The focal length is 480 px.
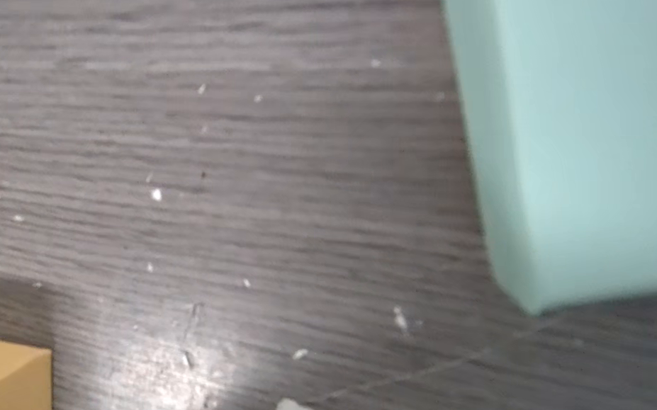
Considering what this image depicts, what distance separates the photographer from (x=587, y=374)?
8.8 centimetres

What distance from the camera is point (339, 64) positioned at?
87mm

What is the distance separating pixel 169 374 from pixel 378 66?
6.7cm

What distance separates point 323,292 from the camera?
0.297ft

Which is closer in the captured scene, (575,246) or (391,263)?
(575,246)

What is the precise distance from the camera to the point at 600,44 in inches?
2.32

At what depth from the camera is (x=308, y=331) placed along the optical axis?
0.299 feet

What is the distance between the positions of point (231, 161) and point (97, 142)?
0.096 feet

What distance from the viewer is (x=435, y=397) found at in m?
0.090

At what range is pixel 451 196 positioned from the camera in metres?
0.087

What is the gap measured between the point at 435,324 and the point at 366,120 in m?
0.034

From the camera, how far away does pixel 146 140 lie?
0.297ft

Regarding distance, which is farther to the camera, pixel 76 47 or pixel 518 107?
pixel 76 47

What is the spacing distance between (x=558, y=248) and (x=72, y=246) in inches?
3.34

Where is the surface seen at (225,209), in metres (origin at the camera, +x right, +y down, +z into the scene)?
(-0.020, 0.001, 0.091)

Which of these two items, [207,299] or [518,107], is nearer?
[518,107]

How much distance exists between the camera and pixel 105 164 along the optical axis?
9.2 cm

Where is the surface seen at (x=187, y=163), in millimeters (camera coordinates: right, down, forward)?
(-27, -8, 90)

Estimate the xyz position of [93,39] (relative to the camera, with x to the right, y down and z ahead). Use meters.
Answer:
(-0.046, -0.031, 0.090)

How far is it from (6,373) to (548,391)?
0.099m
